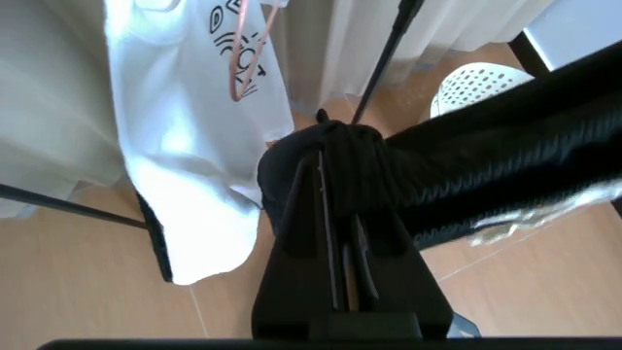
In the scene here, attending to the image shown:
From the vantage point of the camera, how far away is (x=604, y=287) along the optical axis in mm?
1208

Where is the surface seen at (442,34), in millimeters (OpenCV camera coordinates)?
(499, -527, 1192)

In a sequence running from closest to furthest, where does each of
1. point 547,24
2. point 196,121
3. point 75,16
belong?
point 196,121 < point 75,16 < point 547,24

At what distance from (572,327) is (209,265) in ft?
4.570

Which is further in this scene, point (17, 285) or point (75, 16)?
point (17, 285)

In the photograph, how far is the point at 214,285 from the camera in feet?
3.753

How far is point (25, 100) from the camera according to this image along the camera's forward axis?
2.009 feet

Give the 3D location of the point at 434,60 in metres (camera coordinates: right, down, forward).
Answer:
(0.550, -0.501, 1.397)

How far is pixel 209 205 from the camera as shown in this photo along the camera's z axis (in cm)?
30.6

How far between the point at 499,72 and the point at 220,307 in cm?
127.6

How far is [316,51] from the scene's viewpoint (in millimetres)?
911

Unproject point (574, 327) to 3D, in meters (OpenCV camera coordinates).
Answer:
(0.975, 0.564, 1.161)

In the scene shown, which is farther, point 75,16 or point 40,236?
point 40,236

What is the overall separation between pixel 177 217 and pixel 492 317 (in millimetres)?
1277

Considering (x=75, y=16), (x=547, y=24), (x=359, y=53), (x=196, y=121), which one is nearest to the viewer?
(x=196, y=121)

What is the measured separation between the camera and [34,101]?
0.623 metres

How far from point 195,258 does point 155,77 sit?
0.244 meters

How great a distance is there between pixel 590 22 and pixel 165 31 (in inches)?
59.76

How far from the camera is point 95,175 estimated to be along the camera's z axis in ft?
3.514

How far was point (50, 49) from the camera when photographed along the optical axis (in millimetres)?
549

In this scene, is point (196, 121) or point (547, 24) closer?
point (196, 121)

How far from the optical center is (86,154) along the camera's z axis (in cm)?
91.0

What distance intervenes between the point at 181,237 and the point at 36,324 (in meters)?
1.208
